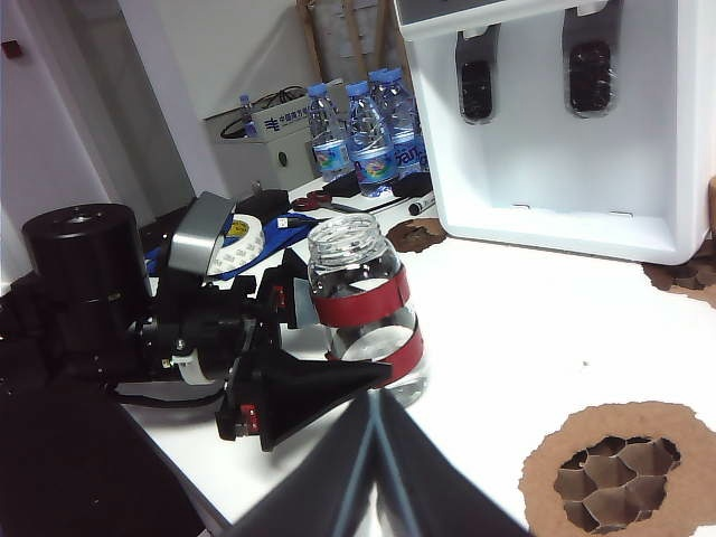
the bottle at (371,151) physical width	0.061 metres
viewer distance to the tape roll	0.644 metres
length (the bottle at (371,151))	0.160 metres
